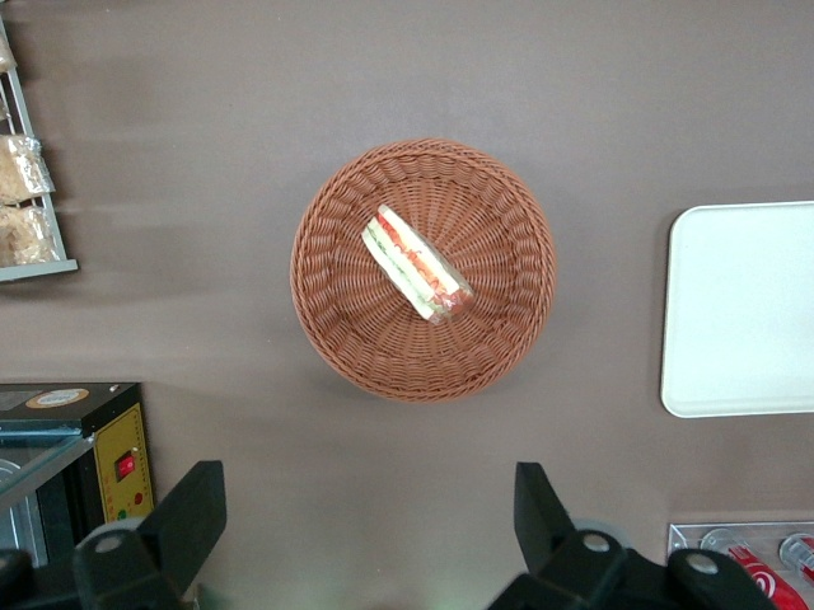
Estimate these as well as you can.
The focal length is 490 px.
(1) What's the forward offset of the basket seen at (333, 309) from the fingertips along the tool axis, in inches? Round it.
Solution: Estimated 17 inches.
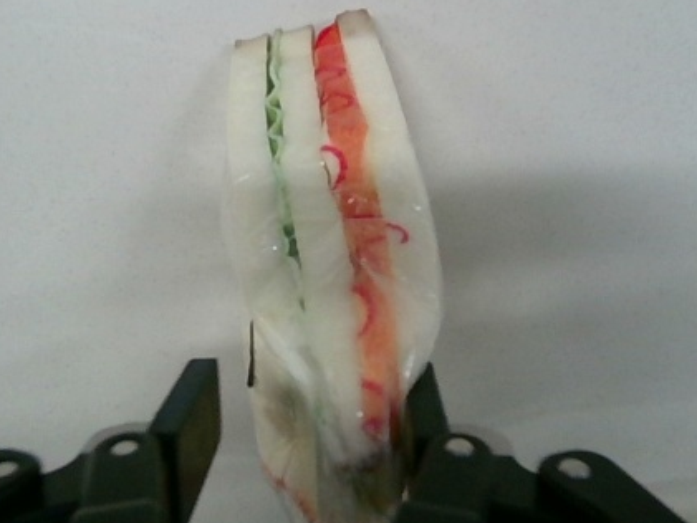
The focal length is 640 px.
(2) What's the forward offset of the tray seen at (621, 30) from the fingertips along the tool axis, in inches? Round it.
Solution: Estimated 3 inches.
